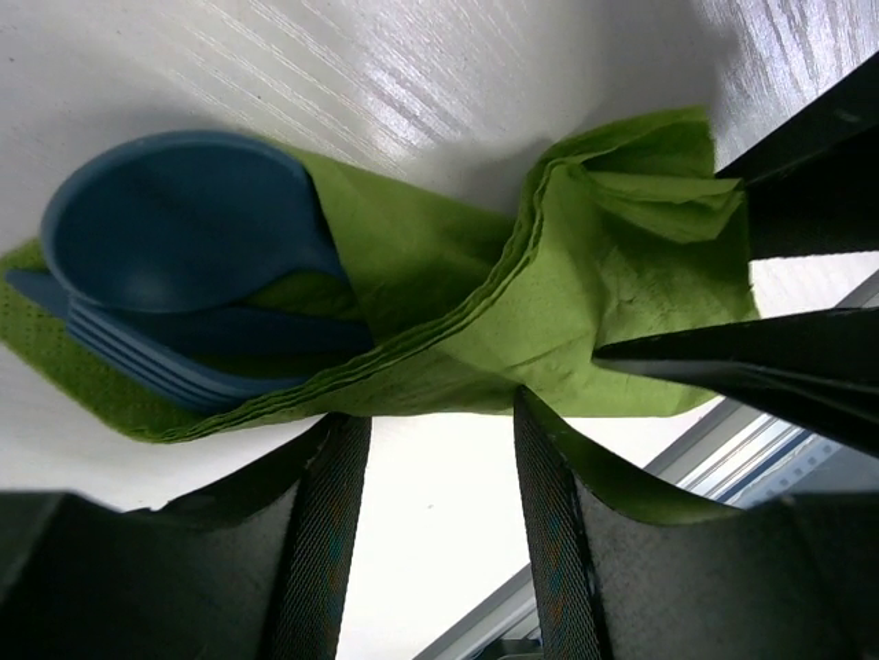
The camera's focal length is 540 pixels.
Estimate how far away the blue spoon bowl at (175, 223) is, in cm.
9.7
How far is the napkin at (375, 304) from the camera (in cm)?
12.3
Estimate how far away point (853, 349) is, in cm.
9.0
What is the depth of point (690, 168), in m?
0.123
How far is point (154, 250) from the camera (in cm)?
9.4
